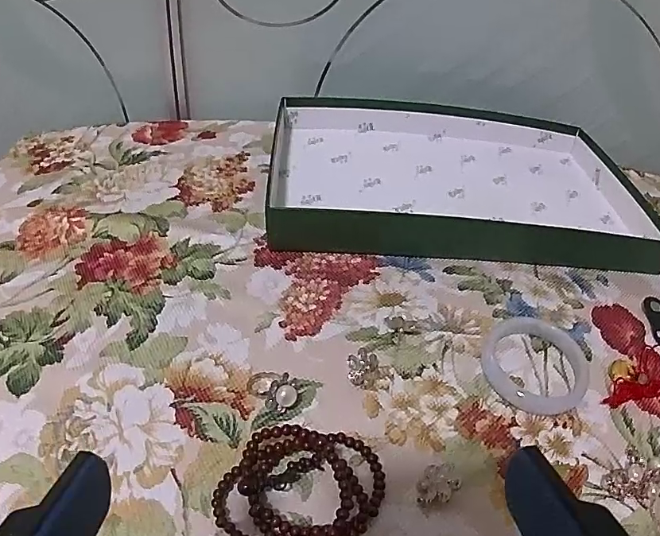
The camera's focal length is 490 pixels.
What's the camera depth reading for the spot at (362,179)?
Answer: Approximately 40.8 centimeters
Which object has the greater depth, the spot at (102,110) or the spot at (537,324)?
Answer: The spot at (102,110)
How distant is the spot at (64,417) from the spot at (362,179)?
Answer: Approximately 29.4 centimeters
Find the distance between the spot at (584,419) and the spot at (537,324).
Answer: Approximately 6.7 centimeters
